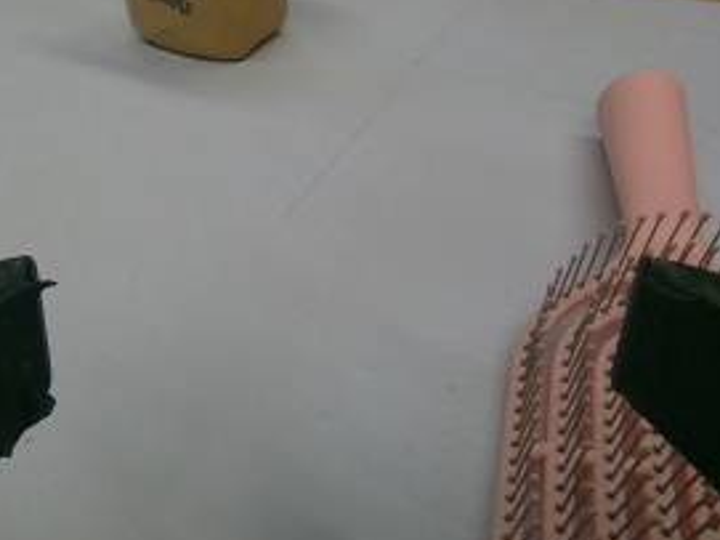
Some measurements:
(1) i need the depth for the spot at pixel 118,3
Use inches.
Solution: Looks like 13.2 in.
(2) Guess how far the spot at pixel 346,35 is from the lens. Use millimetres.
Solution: 315 mm.
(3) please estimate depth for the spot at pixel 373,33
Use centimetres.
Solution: The depth is 31.8 cm.
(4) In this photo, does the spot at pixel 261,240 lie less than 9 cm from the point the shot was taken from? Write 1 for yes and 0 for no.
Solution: 0
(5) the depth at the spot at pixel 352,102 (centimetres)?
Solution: The depth is 26.7 cm.
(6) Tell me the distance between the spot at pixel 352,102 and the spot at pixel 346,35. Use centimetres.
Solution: It comes to 7.0 cm.
